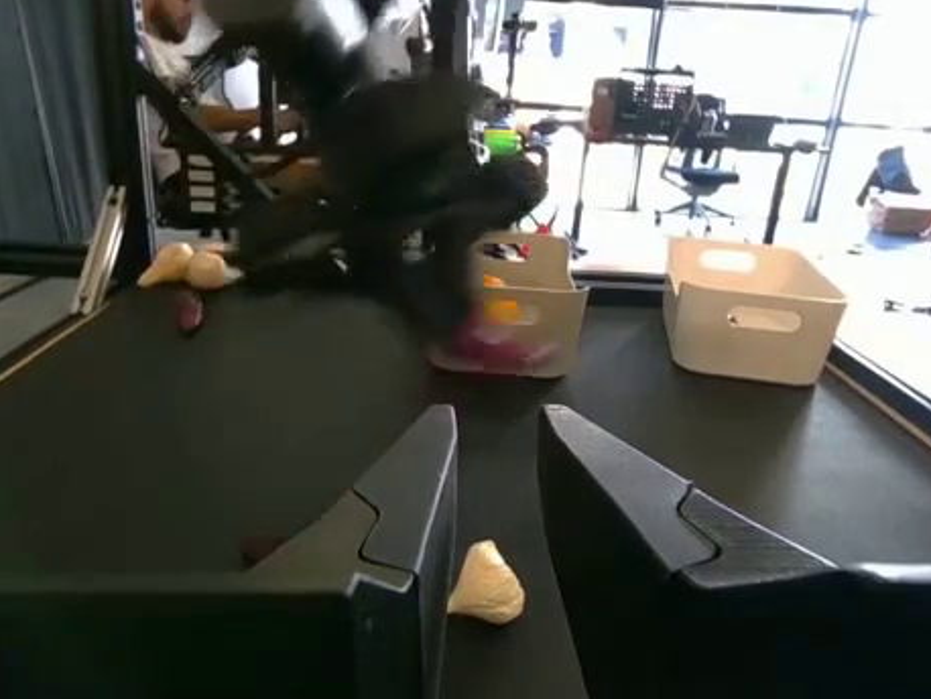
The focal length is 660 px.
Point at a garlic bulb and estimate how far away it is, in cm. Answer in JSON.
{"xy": [484, 582], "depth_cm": 30.1}
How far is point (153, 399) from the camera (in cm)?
49.8
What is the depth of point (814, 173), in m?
3.483
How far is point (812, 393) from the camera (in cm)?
55.7
